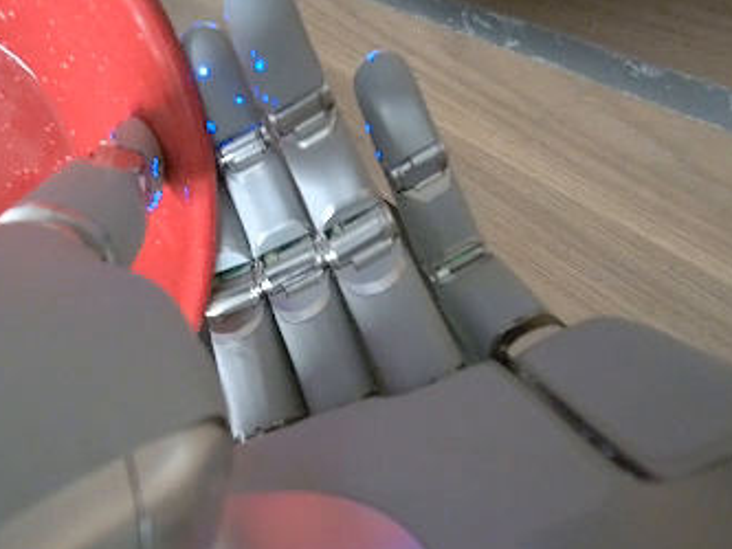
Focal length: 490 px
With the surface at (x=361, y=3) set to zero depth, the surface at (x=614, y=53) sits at -8.8 cm.
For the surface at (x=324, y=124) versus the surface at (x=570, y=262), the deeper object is the surface at (x=570, y=262).
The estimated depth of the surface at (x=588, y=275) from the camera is 37.1 cm.
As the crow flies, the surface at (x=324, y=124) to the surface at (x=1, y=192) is 11.8 cm.
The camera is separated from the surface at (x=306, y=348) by 11.0 cm.
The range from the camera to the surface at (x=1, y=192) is 14.5 cm.
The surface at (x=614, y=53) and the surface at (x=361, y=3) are 15.5 cm apart.
